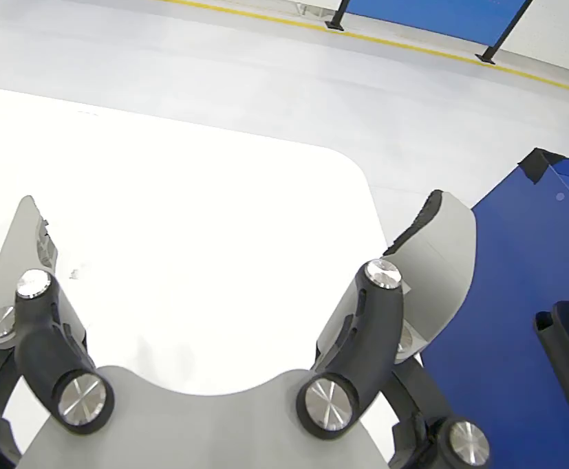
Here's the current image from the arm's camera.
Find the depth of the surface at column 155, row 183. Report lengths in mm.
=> Estimated at 340mm.
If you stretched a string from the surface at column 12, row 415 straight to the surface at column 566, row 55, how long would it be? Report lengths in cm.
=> Straight line: 414.1cm.
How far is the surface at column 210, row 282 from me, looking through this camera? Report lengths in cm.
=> The depth is 29.9cm.
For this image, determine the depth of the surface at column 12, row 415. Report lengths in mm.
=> 204mm from the camera.
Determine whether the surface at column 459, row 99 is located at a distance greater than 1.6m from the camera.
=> Yes
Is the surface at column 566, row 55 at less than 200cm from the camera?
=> No
